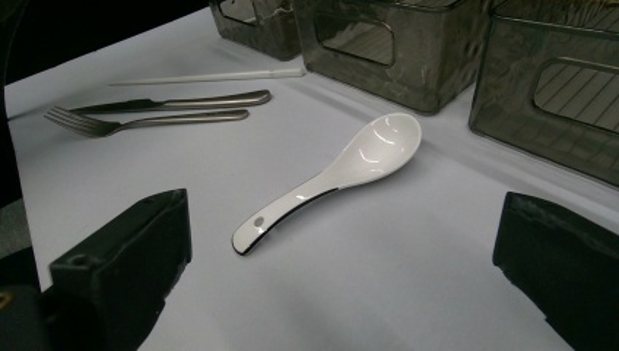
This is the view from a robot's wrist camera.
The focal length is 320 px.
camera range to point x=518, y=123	0.189 m
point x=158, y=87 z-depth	0.357 m
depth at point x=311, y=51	0.296 m
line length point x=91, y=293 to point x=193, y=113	0.263 m
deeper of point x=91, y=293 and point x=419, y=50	Point x=419, y=50
